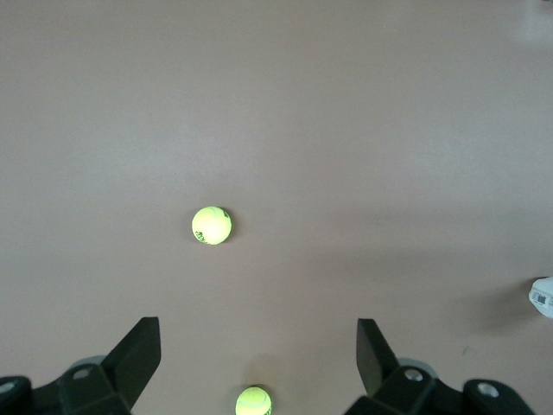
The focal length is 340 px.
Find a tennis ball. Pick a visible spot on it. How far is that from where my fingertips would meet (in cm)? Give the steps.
Where the fingertips would meet: pixel (258, 337), depth ≈ 16.4 cm
Tennis ball: pixel (212, 225), depth ≈ 58.2 cm
Forward = object depth - fingertip depth = 58.2 - 16.4 = 41.8 cm
Right of the fingertips ≈ -10.6 cm
Down from the fingertips ≈ -3.8 cm
Distance = √(forward² + right² + down²) = √(41.8² + (-10.6)² + (-3.8)²) = 43.3 cm
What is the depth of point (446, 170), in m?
0.619
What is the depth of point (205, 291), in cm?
64.9
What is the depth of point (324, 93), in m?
0.609
